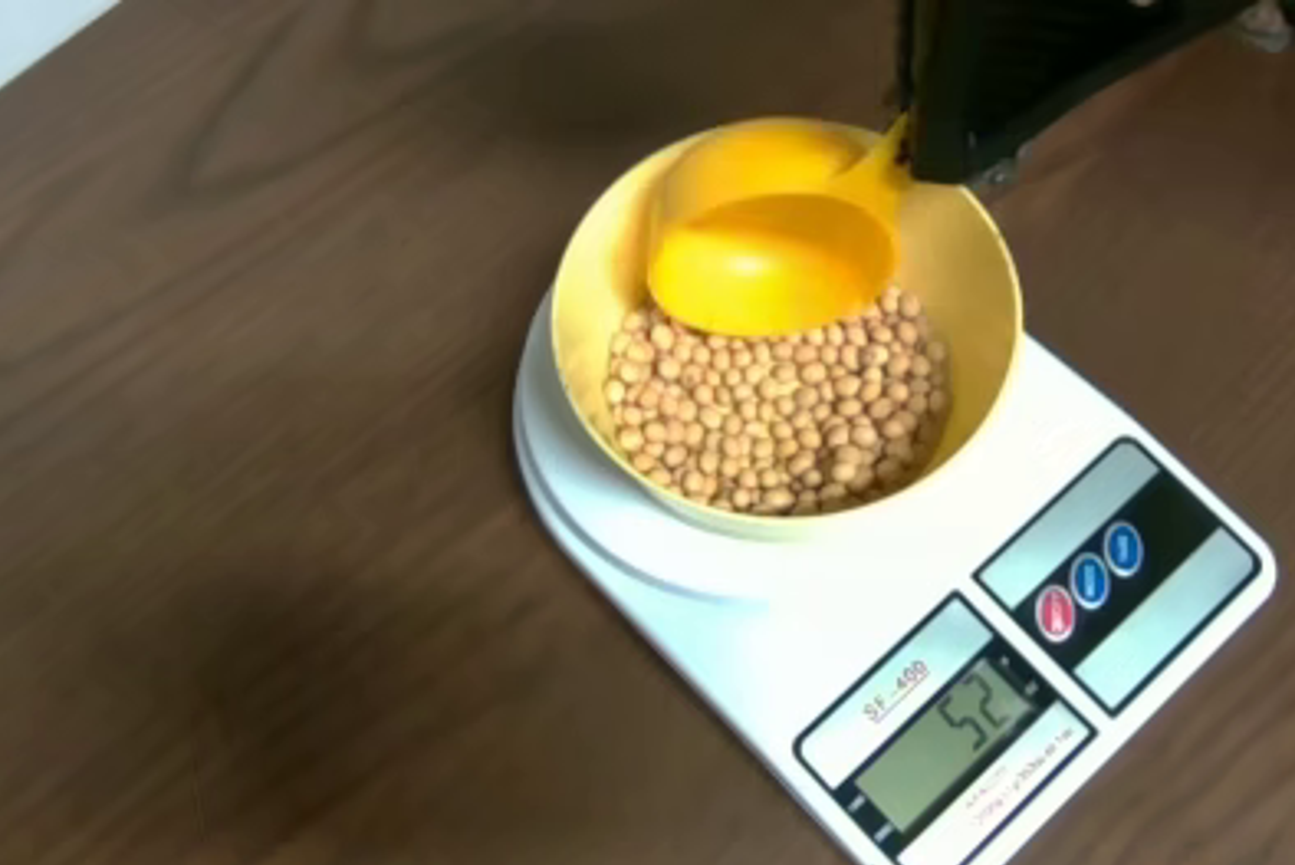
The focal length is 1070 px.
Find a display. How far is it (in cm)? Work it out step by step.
Position in the image: (981, 708)
Endpoints: (879, 805), (1010, 681)
Size in the image = √((1010 - 879)² + (805 - 681)²) = 180 px
Real size ≈ 5.2 cm
Depth = focal length · real size / size in the image = 1070 · 5.2 / 180 = 30.9 cm
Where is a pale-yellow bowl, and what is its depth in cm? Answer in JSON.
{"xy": [958, 264], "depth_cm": 28.9}
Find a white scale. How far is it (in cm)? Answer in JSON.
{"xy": [935, 659], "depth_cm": 30.2}
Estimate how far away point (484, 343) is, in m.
0.376
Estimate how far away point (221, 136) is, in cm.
42.1
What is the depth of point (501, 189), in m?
0.399
